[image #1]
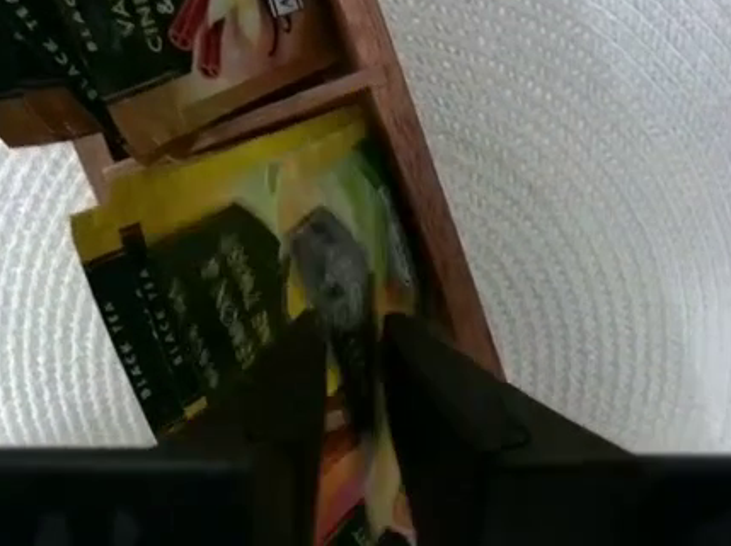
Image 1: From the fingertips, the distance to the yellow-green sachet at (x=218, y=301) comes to 0.034 m.
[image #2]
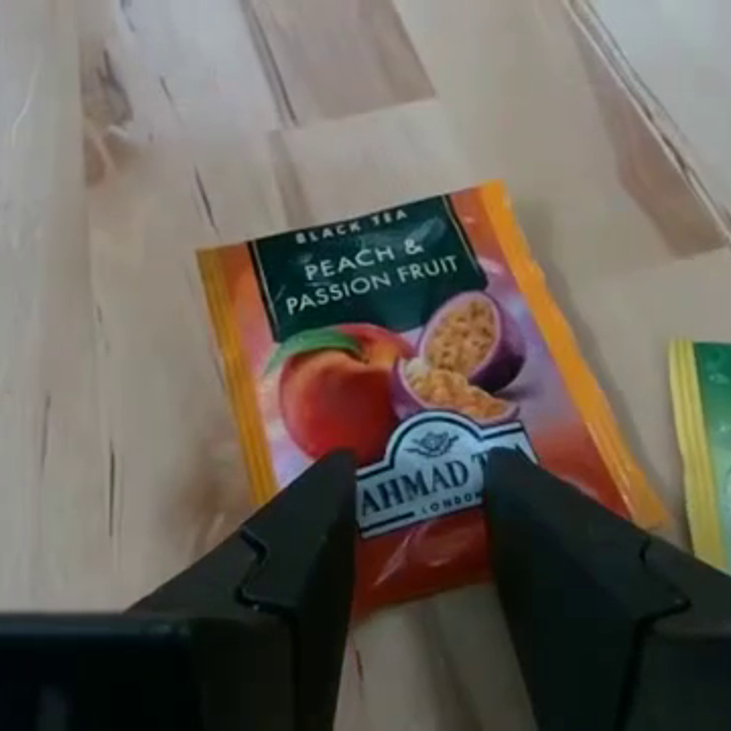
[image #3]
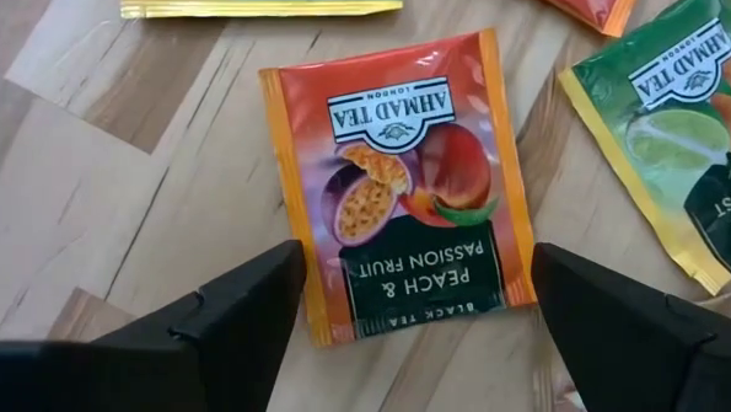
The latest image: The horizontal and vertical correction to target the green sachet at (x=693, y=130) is 0.076 m to the right and 0.034 m up.
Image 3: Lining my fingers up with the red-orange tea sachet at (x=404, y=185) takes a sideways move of 0.006 m to the left.
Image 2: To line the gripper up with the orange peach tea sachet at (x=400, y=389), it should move 0.006 m to the left and 0.021 m up.
